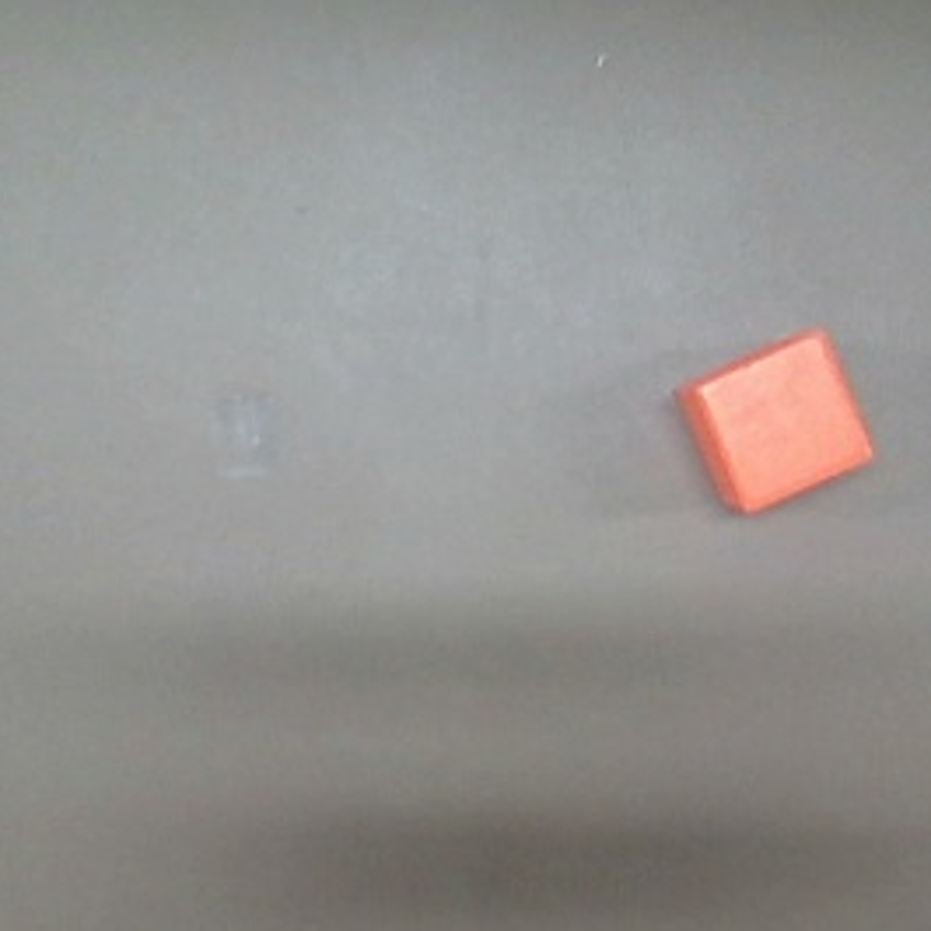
How wide must the gripper open to fit around the cube at [778, 425]?
a) 9.6 centimeters
b) 5.6 centimeters
c) 3.2 centimeters
Answer: b) 5.6 centimeters
distance from camera to the cube at [778, 425]?
a) 96.3 centimeters
b) 47.6 centimeters
c) 23.5 centimeters
Answer: b) 47.6 centimeters
